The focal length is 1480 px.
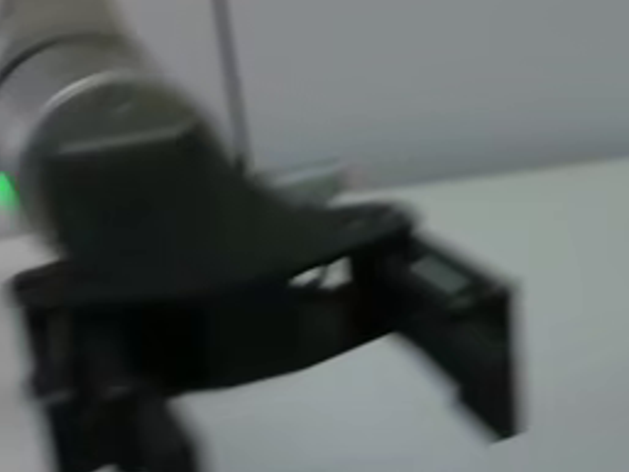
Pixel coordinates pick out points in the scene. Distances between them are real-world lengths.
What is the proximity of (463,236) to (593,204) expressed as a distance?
84 millimetres

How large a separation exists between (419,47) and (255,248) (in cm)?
54.9

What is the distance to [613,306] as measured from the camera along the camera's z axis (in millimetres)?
658

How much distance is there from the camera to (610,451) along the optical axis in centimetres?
52.5

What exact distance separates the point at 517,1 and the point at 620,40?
6.9cm

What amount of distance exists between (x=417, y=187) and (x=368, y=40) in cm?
9.6

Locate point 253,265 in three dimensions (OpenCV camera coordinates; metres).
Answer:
(-0.014, 0.007, 0.338)

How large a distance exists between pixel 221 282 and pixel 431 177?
22.78 inches

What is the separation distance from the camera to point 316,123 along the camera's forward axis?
885mm

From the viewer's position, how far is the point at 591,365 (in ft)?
1.962

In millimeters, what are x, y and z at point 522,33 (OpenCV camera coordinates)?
(123, -121, 877)

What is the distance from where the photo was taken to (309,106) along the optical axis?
881 mm

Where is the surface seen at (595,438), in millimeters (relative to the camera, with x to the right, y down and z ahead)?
(103, 75, 535)

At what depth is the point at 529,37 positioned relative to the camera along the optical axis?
2.882ft

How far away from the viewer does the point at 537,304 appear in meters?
0.670

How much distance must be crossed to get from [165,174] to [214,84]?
1.696 feet

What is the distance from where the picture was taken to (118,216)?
1.157ft

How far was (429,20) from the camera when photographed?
870 millimetres
